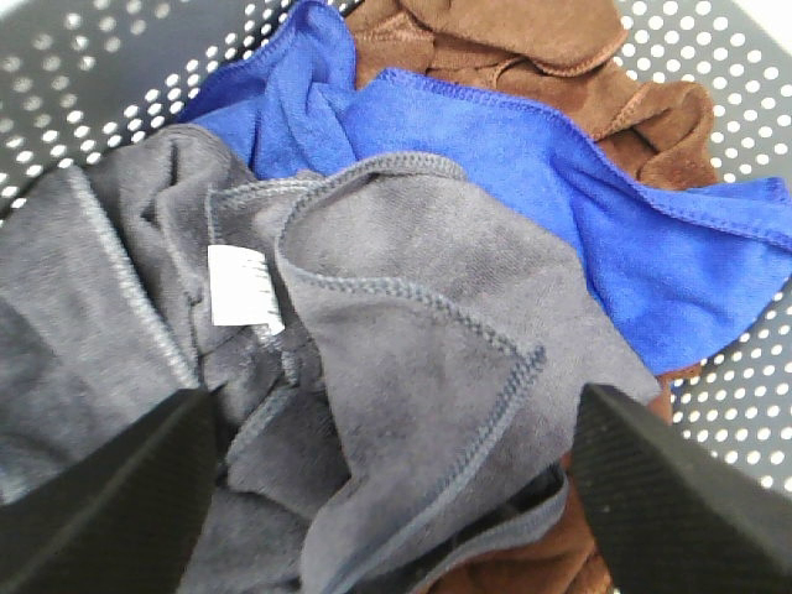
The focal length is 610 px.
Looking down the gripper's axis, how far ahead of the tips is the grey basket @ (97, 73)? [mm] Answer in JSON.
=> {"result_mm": 106}
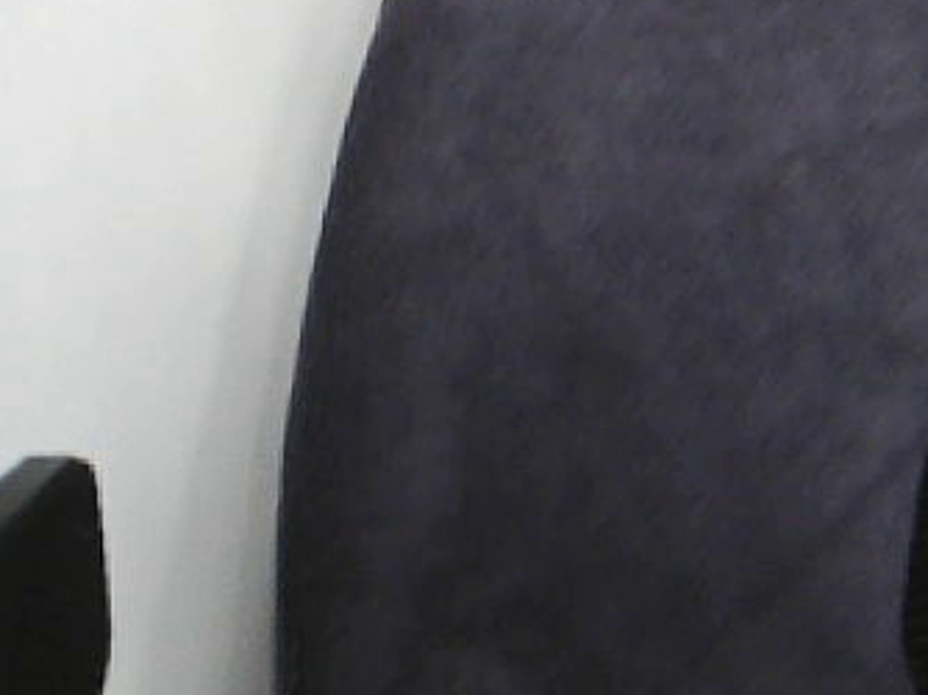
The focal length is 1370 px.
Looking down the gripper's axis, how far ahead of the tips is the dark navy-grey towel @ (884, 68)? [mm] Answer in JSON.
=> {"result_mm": 180}
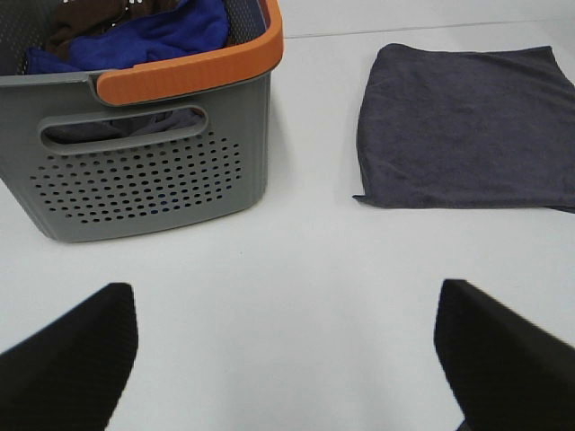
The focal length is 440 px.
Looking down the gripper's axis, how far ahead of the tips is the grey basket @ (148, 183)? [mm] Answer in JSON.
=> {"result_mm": 268}
